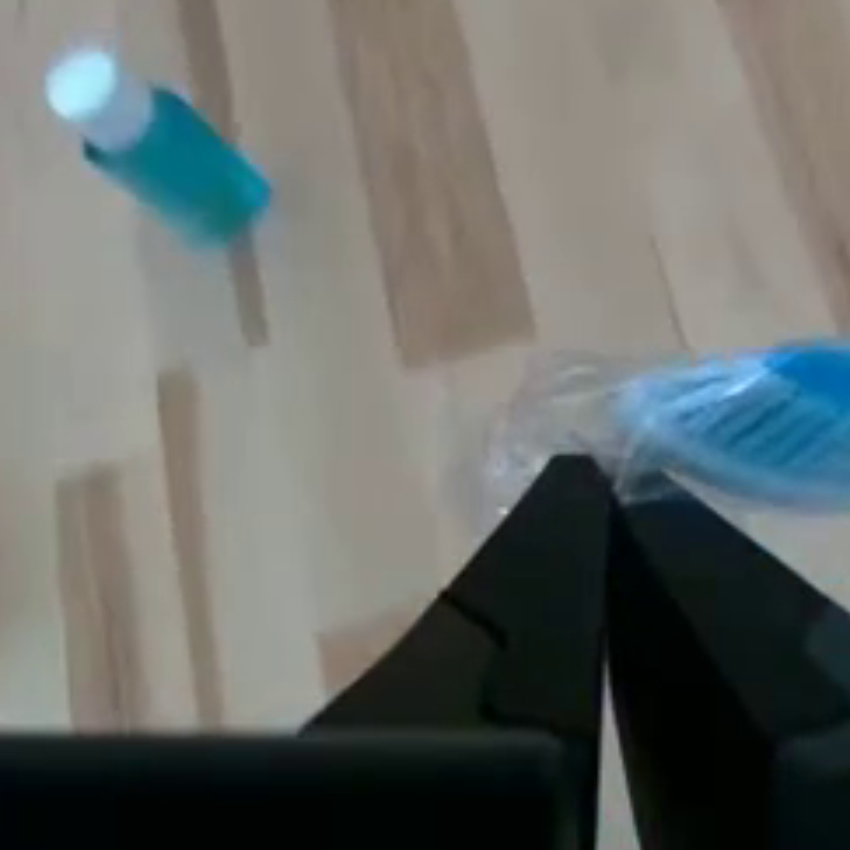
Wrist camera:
the small blue bottle span across ... 32 millimeters
the small blue bottle range from camera ... 352 millimeters
